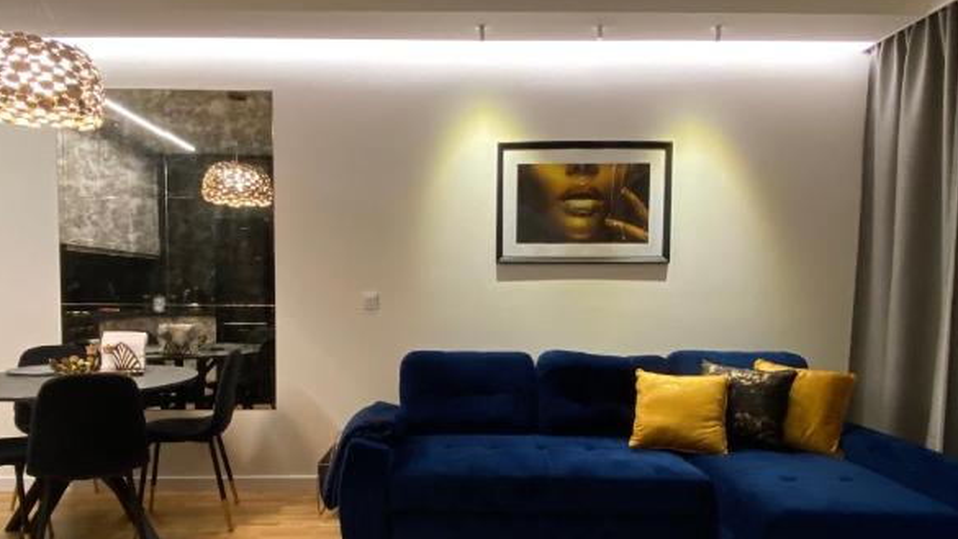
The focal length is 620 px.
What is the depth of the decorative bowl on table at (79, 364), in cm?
285.2
